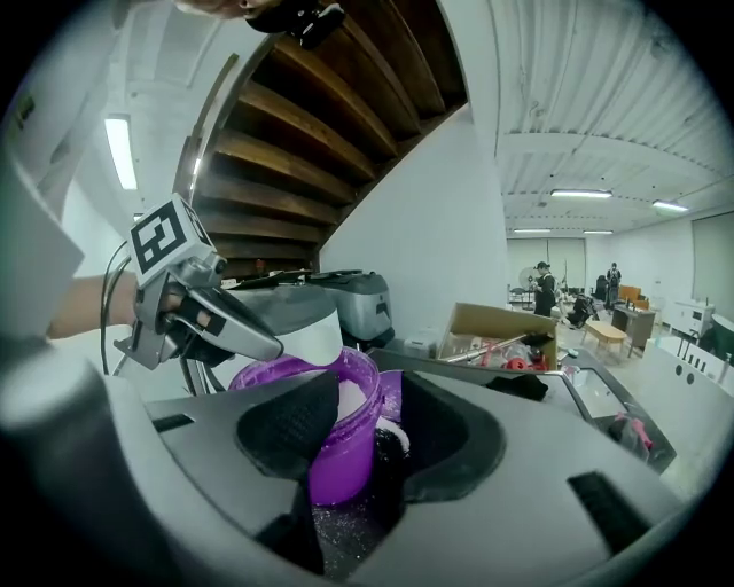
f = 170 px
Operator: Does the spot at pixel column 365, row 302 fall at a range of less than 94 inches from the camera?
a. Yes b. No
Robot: a
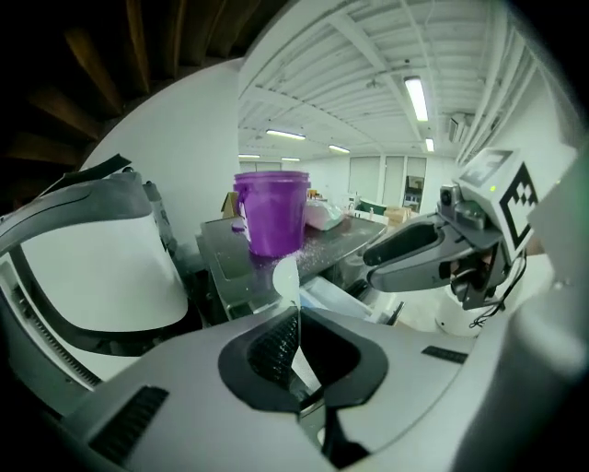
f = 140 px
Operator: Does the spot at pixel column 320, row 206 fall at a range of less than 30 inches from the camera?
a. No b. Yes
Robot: b
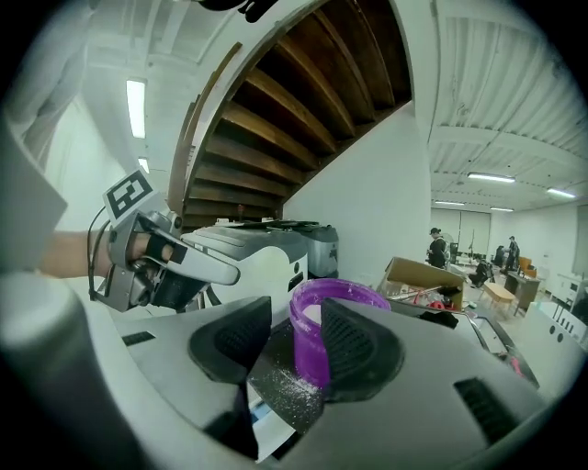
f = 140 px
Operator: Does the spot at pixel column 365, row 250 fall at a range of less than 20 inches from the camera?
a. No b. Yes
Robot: a
